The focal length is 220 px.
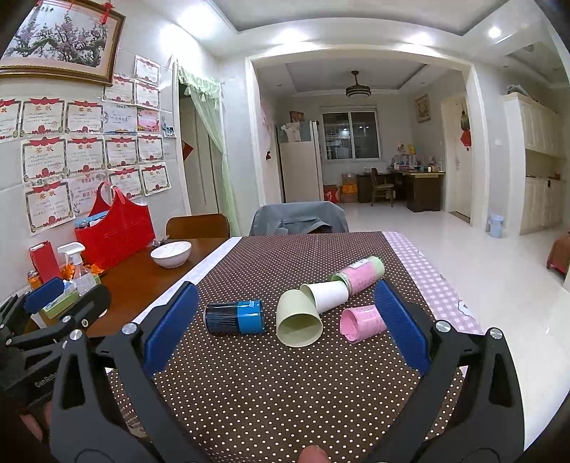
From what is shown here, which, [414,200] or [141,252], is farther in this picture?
[414,200]

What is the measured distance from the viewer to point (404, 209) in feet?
12.34

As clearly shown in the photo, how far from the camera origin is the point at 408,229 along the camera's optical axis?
278.1cm

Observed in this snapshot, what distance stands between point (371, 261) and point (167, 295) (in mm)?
545

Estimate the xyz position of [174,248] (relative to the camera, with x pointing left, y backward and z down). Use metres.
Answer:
(0.447, -0.803, 0.112)

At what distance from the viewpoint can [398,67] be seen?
9.093 ft

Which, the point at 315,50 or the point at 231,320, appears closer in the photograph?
the point at 231,320

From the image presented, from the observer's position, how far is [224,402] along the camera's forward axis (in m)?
0.23

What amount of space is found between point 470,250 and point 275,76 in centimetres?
385.1

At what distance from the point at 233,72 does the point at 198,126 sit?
0.84 m

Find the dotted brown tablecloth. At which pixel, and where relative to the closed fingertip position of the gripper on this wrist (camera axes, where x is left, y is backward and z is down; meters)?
(285, 384), offset (0.001, -0.134, 0.211)

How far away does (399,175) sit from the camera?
4330 millimetres

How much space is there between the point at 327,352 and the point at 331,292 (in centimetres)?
12.8

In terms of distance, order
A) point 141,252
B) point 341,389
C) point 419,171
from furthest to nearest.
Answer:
point 419,171
point 141,252
point 341,389

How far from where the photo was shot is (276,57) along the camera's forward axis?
7.163ft

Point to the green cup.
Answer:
(299, 322)

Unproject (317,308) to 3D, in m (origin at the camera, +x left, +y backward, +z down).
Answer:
(-0.063, -0.396, 0.170)

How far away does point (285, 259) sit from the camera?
71.0 centimetres

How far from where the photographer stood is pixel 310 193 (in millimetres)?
4112
